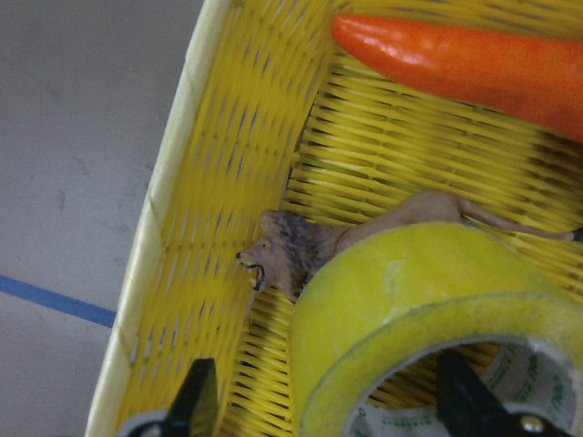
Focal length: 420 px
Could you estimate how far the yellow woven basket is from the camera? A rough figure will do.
Approximately 17 cm

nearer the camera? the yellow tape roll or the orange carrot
The yellow tape roll

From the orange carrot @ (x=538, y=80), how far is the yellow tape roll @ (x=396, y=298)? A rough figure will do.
Approximately 10 cm

